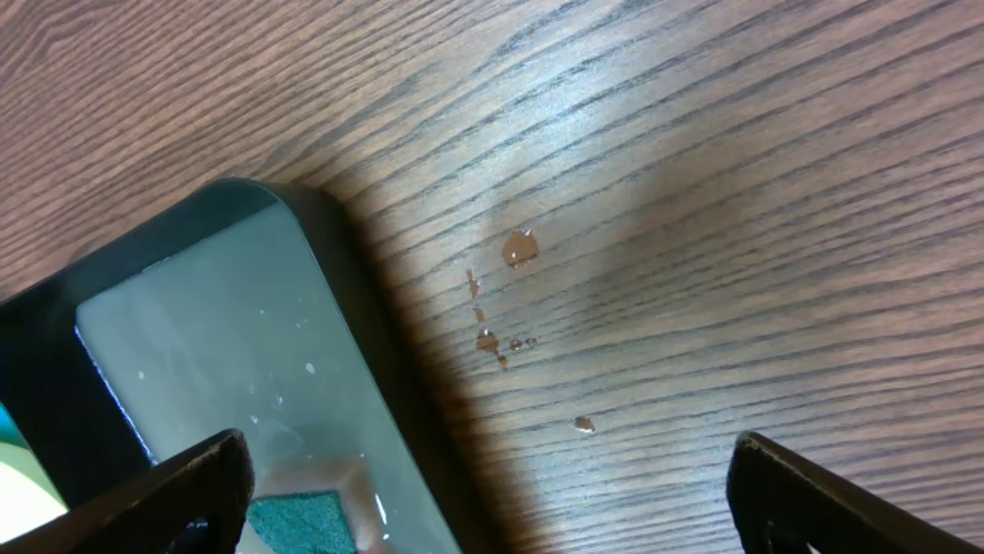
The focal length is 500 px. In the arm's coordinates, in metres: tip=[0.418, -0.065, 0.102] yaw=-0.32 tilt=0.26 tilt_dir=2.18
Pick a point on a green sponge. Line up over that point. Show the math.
Green sponge: pixel (299, 522)
Where the gripper would land: (546, 291)
Error right in the picture ≈ -0.102 m
Error up in the picture ≈ -0.105 m
Picture right, in the arm's axes = (cos(yaw), sin(yaw)) = (cos(-0.32), sin(-0.32)) = (0.949, -0.315)
Picture up, in the arm's axes = (-sin(yaw), cos(yaw)) = (0.315, 0.949)
Move = error right × picture right + error up × picture up = -0.102 × (0.949, -0.315) + (-0.105) × (0.315, 0.949) = (-0.130, -0.068) m
Target = tip + move = (0.418, -0.065) + (-0.130, -0.068) = (0.288, -0.133) m
Length of the move = √((-0.130)² + (-0.068)²) = 0.147 m
Lined up already (within 0.02 m)? 0.147 ≥ 0.02, so no
